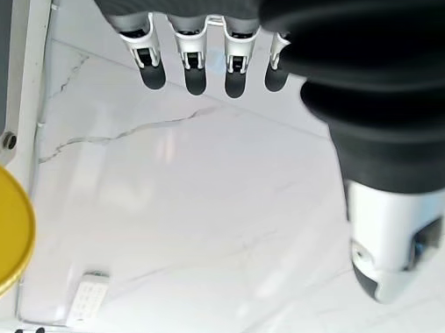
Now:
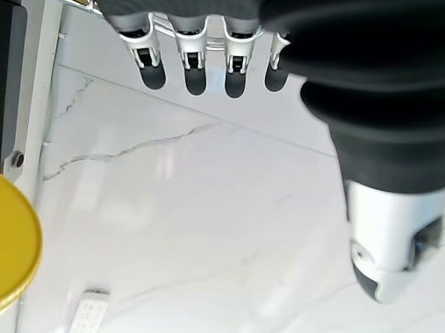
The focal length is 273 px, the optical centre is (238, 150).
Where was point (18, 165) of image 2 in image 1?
[11, 146]
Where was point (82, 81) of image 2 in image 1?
[76, 58]
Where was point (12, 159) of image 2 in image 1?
[4, 140]
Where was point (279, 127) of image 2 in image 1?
[285, 111]
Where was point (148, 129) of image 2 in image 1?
[148, 110]
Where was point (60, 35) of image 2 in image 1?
[52, 6]
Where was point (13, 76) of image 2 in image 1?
[1, 50]
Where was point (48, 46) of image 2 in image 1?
[39, 18]
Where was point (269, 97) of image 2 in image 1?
hidden
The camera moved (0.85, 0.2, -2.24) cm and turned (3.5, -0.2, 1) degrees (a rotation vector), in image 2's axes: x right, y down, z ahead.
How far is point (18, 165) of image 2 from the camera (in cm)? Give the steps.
Same point in image 1: (11, 146)
Lens distortion: small
With the camera's turn undone = (11, 146) rotated by (-3.5, 0.2, -1) degrees = (12, 167)
Disparity in x = 12 − 18 = -6 px, too small to triangulate
Estimated depth ≈ 44.1 cm
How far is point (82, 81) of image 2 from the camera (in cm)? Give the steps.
Same point in image 1: (76, 58)
Lens distortion: small
With the camera's turn undone = (76, 58) rotated by (-3.5, 0.2, -1) degrees = (79, 79)
Disparity in x = 79 − 82 = -3 px, too small to triangulate
Estimated depth ≈ 49.6 cm
